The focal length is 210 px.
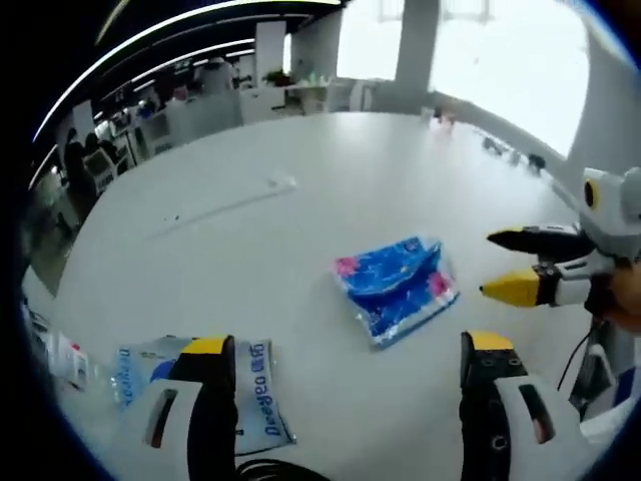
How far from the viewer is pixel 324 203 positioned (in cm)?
34.4

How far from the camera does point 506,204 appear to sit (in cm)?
40.7

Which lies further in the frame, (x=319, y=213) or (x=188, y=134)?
(x=188, y=134)

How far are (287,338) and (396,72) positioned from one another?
316.3 cm

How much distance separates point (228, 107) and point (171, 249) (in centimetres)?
99.7

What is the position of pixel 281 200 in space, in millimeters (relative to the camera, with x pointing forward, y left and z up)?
(346, 100, 77)

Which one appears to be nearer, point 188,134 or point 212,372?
point 212,372

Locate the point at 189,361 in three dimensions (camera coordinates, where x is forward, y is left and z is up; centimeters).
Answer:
(6.5, 6.5, -5.0)

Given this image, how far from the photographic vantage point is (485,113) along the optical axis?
1410mm

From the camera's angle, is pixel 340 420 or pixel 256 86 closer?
pixel 340 420

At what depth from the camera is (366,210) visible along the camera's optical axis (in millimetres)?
337

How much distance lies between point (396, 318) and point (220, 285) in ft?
0.679

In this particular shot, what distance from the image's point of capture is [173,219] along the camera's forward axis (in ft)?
1.000

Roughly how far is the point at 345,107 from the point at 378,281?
113.50 inches

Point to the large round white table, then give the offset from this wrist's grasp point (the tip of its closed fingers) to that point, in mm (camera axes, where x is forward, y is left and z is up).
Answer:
(250, 241), offset (155, 124, 58)

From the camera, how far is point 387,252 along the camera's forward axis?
0.267 meters

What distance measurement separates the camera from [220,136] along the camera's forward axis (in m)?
0.627

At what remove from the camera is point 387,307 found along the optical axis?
215 millimetres
